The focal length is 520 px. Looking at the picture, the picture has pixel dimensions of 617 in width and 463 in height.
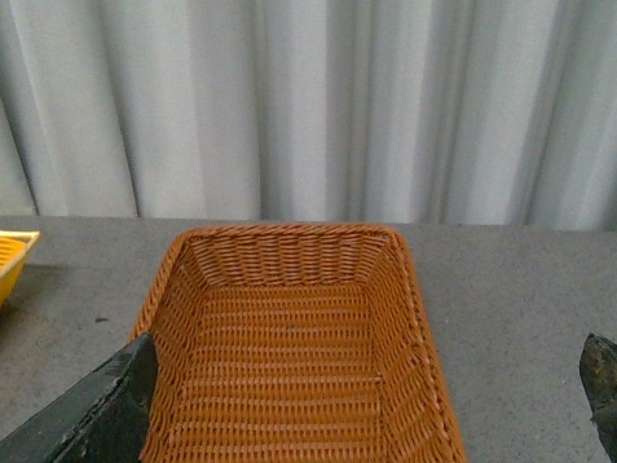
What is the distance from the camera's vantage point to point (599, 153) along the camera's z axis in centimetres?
64.3

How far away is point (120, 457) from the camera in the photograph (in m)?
0.084

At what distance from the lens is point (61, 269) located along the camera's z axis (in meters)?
0.614

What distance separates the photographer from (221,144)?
65.4 centimetres

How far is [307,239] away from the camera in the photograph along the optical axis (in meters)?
0.554

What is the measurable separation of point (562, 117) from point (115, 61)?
22.37 inches

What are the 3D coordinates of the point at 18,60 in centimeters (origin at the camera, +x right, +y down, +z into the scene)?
(-34.8, -20.6, 61.8)

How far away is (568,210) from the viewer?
0.704m

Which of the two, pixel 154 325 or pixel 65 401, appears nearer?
pixel 65 401

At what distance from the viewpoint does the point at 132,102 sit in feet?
2.152

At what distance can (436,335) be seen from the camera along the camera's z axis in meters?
0.511

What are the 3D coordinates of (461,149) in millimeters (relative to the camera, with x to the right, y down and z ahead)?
(206, -111, 691)

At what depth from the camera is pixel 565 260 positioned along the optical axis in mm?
632

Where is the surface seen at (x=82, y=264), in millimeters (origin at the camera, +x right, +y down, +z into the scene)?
(-272, 40, 622)

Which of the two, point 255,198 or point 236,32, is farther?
point 255,198

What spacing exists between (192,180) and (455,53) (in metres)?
0.374

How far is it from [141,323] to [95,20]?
1.225 ft

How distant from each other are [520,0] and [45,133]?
23.03 inches

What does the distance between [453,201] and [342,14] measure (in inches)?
11.81

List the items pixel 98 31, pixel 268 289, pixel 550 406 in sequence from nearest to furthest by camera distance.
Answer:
pixel 550 406 < pixel 268 289 < pixel 98 31

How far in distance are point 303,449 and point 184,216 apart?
42.5 centimetres

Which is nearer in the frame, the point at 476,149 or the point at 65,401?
the point at 65,401

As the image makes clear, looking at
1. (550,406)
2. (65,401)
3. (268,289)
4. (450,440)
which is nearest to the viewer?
(65,401)
